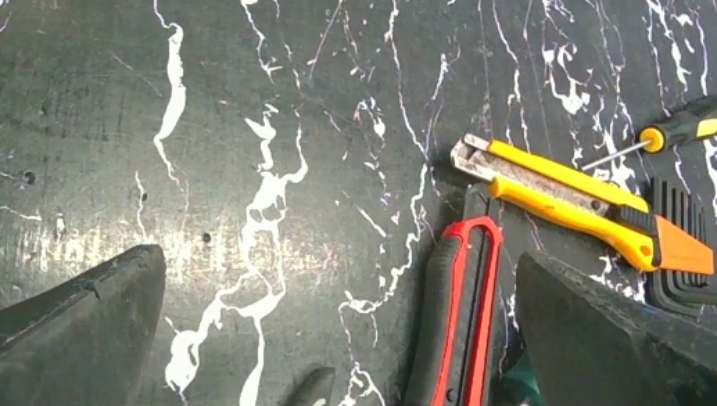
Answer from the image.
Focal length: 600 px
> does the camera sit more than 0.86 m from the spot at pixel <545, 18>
nope
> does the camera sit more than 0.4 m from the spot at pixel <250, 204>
nope
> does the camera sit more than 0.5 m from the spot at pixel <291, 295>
nope
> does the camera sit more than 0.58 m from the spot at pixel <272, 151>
nope
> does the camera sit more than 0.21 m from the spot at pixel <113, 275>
nope
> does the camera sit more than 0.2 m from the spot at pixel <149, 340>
nope
